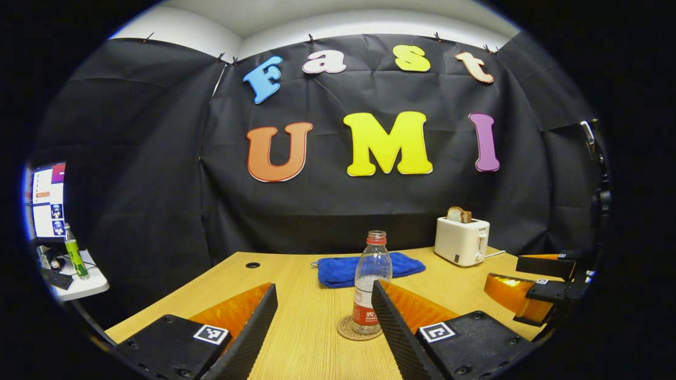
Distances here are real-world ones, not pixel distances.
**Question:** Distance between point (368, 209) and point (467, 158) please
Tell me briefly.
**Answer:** 0.500 m

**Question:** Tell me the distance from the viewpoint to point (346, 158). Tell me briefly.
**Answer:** That's 0.735 m.

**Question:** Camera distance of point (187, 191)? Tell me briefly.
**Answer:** Close to 0.655 m.

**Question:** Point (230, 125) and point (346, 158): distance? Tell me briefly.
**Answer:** Best guess: 0.580 m.

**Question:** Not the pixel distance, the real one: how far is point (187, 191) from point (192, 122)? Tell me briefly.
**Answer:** Roughly 0.372 m in a straight line.

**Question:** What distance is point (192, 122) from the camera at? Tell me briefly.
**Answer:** Estimated at 0.682 m.

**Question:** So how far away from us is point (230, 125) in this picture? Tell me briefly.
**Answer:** Estimated at 0.789 m.

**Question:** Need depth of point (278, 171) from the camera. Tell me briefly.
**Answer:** Roughly 0.758 m from the viewpoint.

